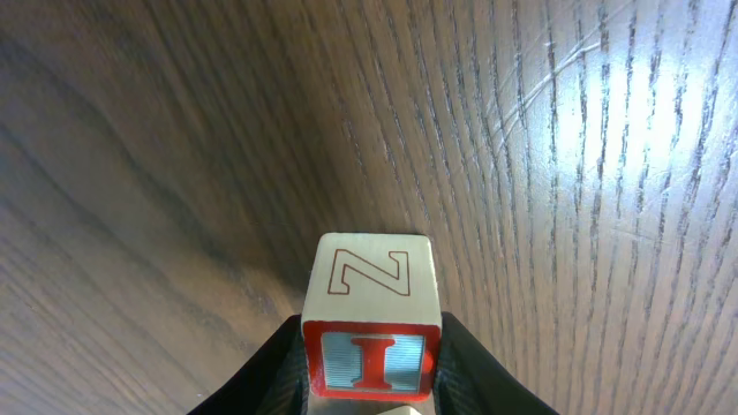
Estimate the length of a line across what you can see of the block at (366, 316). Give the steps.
Actual size ≈ 2.9 cm
Endpoints: (302, 315), (441, 318)
Size in the image = √((441 - 302)² + (318 - 315)²) = 139 px
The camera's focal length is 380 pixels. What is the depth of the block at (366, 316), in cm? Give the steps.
Depth = focal length × actual size / size in the image = 380 × 2.9 / 139 = 7.9 cm
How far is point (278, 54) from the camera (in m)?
0.077
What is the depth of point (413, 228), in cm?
10.1
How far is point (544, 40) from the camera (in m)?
0.074
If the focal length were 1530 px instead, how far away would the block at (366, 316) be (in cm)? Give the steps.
Depth = focal length × actual size / size in the image = 1530 × 2.9 / 139 = 31.9 cm
